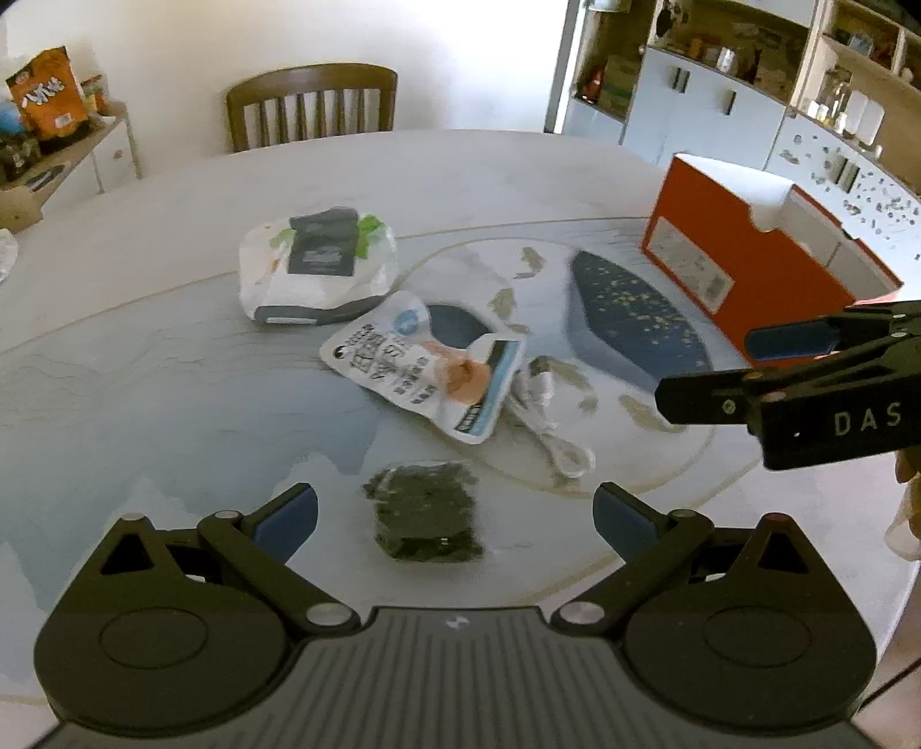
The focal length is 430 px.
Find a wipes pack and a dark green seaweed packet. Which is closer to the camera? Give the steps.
Wipes pack: pixel (316, 265), depth ≈ 26.5 cm
Dark green seaweed packet: pixel (426, 509), depth ≈ 16.9 cm
Compare the depths: 16.9 < 26.5
Answer: dark green seaweed packet
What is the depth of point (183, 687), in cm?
3.6
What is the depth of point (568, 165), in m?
0.522
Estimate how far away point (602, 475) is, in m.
0.220
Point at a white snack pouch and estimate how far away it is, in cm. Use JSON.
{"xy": [419, 369], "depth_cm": 23.5}
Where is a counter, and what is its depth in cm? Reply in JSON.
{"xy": [172, 190], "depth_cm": 39.6}
